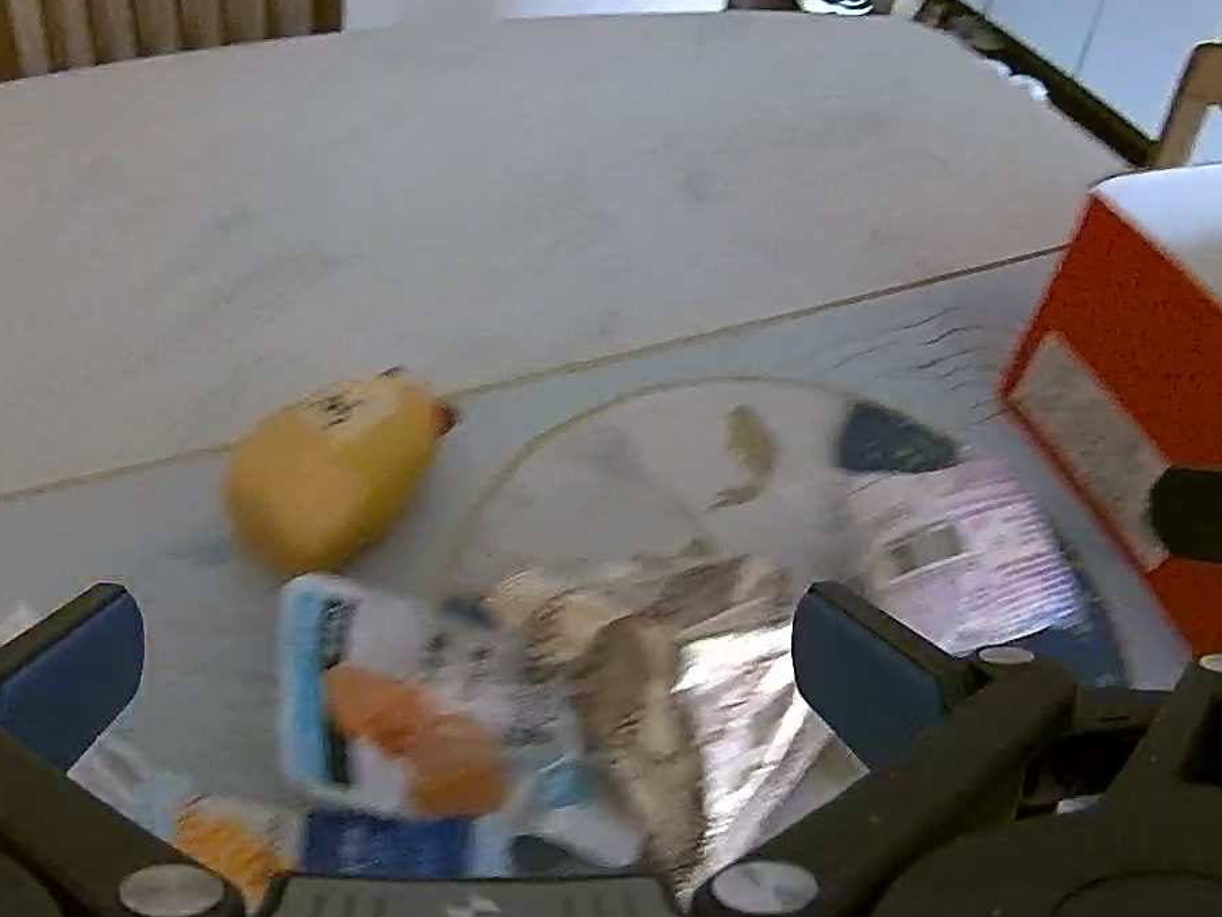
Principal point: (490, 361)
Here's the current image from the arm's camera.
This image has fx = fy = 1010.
(1) x, y, z in centimetres of the tan plush toy relative to the camera (x right, y down, z forward)?
Solution: (-3.9, 3.6, 29.3)
